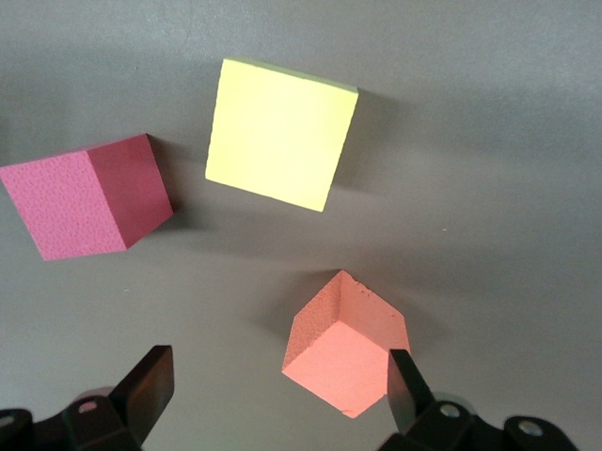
Looking through the gripper camera, what's the vertical distance between the gripper's aim line and the pink block at 87,201? Report lengths in centimeters. Round it. Write numbers in words.
=> Up: seven centimetres
Would the gripper still be short of the pink block at 87,201 after advancing 10 centimetres in the direction it points? Return a boolean.
=> False
How much left-right adjustment before the fingers are lined up with the pink block at 87,201? Report lengths in centimeters. Round it. Write numbers in words.
=> Left: eleven centimetres
